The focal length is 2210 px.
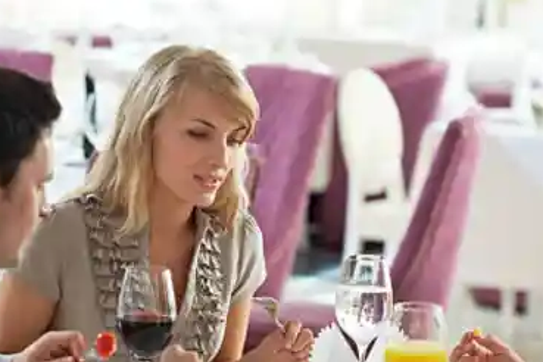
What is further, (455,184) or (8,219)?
(455,184)

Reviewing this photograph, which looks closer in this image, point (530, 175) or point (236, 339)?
point (236, 339)

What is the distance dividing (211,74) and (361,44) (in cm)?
791

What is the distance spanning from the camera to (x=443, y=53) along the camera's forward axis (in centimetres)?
1134

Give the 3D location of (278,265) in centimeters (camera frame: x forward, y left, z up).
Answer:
(583, -2, -22)

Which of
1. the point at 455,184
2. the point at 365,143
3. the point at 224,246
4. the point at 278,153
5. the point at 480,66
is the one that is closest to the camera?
the point at 224,246

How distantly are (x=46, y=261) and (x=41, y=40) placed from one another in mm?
8086

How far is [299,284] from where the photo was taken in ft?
30.3

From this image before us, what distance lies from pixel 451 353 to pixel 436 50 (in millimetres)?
8104

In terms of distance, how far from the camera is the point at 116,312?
3231 millimetres

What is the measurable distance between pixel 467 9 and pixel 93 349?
10600 mm

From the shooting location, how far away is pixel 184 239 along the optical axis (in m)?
3.67

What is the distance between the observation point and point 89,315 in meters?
3.55

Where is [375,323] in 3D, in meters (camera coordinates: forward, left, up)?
(3.00, -0.14, -0.19)

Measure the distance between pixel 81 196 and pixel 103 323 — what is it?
0.72 feet

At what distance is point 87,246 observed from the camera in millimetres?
3563

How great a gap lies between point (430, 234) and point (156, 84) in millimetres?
1508

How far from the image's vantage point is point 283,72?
20.8 ft

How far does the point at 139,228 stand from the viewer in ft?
11.7

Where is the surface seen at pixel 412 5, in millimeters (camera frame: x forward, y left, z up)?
(13785, -881, 1096)

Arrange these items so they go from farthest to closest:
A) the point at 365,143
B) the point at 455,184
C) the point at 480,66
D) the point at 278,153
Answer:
the point at 480,66 > the point at 365,143 > the point at 278,153 > the point at 455,184

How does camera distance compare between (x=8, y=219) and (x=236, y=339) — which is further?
(x=236, y=339)

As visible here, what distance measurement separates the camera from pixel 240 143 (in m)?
3.64
